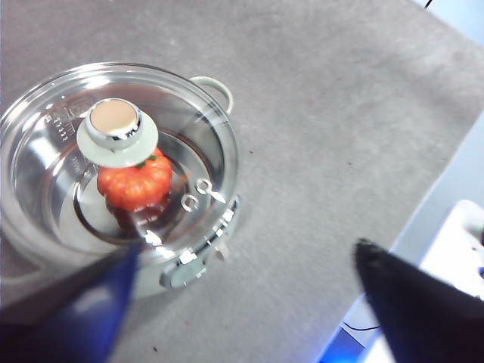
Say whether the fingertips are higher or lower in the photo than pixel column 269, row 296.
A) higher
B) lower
A)
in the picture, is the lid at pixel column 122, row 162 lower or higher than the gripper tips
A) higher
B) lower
A)
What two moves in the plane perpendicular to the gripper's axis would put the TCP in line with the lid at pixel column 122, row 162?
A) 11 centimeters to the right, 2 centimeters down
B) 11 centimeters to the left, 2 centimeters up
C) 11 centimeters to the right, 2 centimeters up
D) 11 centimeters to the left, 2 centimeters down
D)
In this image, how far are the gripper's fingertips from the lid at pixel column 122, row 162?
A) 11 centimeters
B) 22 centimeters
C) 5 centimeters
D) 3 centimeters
B)
